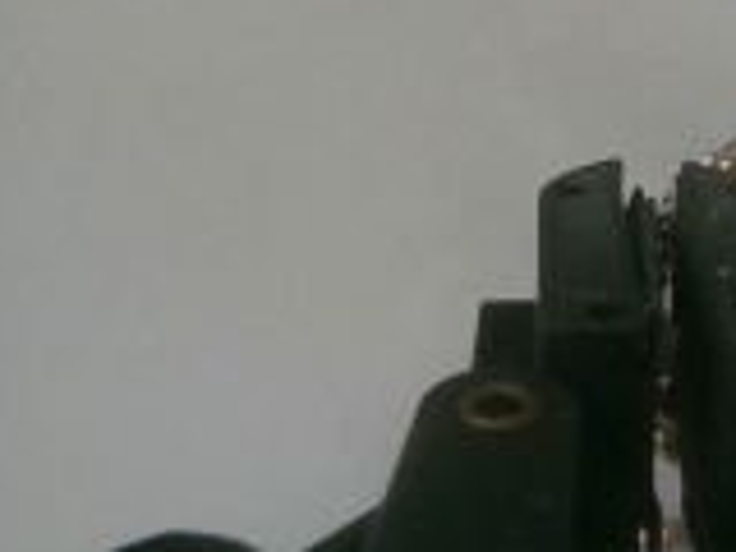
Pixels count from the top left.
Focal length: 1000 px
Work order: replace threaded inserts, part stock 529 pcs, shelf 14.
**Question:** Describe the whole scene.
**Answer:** Dark, blurry mechanical parts, probably belonging to a gripper, fill the lower right of the view. Some glittery, copper-coloured material shows around the parts at the right edge. The rest of the picture is a plain, pale grey surface with nothing on it.

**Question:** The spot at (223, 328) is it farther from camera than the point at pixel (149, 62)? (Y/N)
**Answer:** N

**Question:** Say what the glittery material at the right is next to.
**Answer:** The glittery material is next to the dark upright parts at the right of the view.

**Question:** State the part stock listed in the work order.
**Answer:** The work order lists a part stock of 529 pcs.

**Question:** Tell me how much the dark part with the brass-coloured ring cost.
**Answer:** The photo doesn't show a price, so I can't tell what it cost.

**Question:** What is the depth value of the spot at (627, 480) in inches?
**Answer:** 3.0

